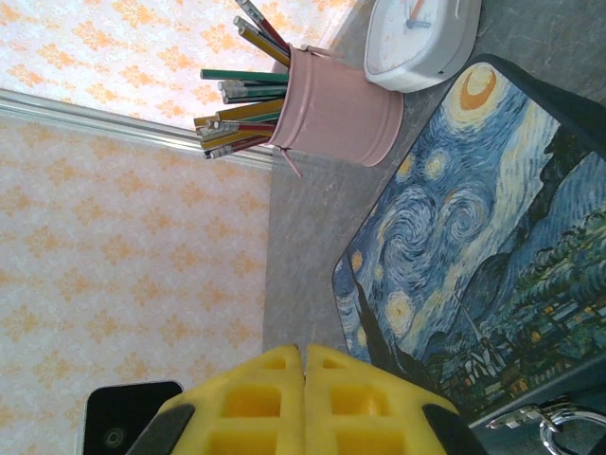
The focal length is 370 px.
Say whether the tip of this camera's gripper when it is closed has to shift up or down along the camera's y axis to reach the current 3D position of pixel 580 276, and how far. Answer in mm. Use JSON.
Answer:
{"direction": "up", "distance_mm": 20}

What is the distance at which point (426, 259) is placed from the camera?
6.95 inches

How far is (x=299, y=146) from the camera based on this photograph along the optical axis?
35.3cm

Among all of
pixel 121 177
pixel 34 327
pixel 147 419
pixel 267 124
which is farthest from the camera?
pixel 121 177

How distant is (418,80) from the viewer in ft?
0.96

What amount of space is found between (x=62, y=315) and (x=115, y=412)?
0.60 metres

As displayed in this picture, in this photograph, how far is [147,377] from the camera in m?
0.66

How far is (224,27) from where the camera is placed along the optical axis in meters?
0.55

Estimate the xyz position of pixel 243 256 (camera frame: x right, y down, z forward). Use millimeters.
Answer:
(-136, 69, 802)

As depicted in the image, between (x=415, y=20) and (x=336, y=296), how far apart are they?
0.22 m

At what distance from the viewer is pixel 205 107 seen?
2.422 ft

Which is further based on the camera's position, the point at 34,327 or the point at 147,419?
the point at 34,327

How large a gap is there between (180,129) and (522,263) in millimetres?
792

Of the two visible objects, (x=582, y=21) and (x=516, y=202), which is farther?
(x=582, y=21)

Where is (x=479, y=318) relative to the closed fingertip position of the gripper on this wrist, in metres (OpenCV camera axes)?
(0.067, 0.002, 0.050)

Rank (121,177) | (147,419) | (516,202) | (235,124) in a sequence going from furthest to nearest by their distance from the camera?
(121,177) > (235,124) > (147,419) > (516,202)

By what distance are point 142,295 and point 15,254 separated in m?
0.22

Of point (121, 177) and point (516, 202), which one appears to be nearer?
point (516, 202)

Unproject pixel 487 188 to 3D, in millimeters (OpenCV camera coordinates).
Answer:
(73, -15, 148)

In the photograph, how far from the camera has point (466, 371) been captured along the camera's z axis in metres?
0.15

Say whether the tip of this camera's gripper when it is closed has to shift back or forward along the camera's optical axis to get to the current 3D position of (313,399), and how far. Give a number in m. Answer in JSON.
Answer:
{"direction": "back", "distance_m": 0.028}

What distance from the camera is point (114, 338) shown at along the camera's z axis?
26.10 inches

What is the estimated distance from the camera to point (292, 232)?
61.0 centimetres

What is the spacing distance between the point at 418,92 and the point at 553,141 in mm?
225

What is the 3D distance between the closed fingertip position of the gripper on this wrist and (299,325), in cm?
44.0

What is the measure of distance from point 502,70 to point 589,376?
4.56 inches

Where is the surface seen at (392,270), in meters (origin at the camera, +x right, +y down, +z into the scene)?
(0.047, 0.025, 0.201)
